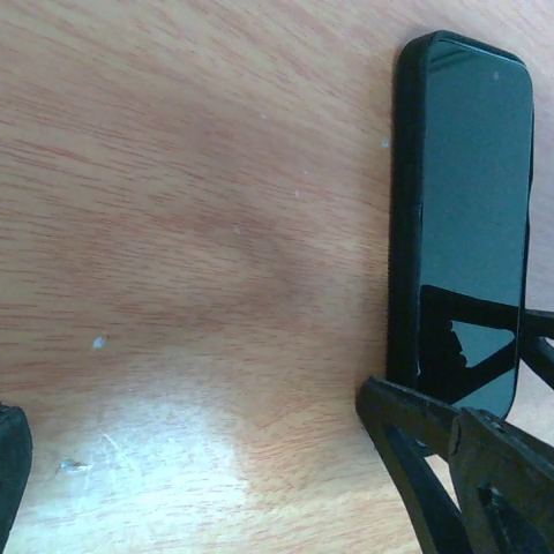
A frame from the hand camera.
How far is the black phone case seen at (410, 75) from the end effector fingertips (m)?
The gap is 0.130 meters.
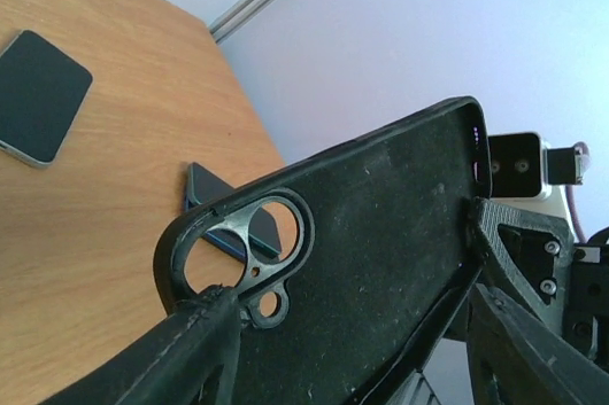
How far is the phone seen at (38, 85) from the end effector fingertips (m)?
The gap is 0.407 meters.
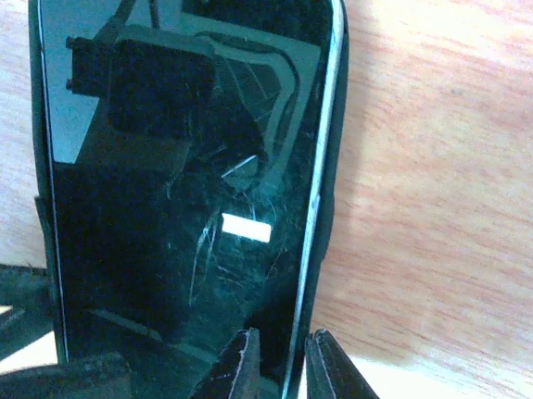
How far is the phone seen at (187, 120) from the end effector fingertips (m)?
The gap is 0.062 meters.
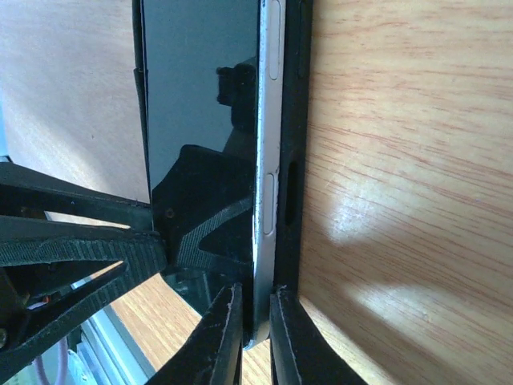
How far is the phone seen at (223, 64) from the end effector fingertips (m)?
The gap is 0.071 meters.
